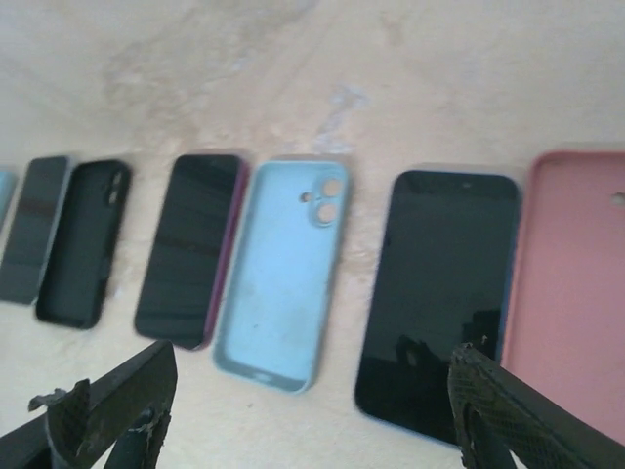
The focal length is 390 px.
Operator: Point to an empty light-blue case, then give the depth in centimetres. Don't guess: give "absent" if it isn't shown.
Robot: [283, 274], 26.0 centimeters
Operator: What's the camera depth reading for the point at [454, 332]? (Unit: centimetres)
Robot: 20.6
Operator: Tell me how far into the scene the pink case sits, measured from the camera. (Unit: centimetres)
Don't guess: give "absent" if it isn't shown.
Robot: 19.6
Operator: Find the empty black case and give the pixel. Don't guess: give "absent" if it isn't shown.
Robot: [83, 244]
Operator: Okay, the point at [209, 125] versus the point at [20, 27]: which one's closer to the camera?
Robot: point at [209, 125]
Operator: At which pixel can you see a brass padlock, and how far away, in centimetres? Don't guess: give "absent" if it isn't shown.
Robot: absent
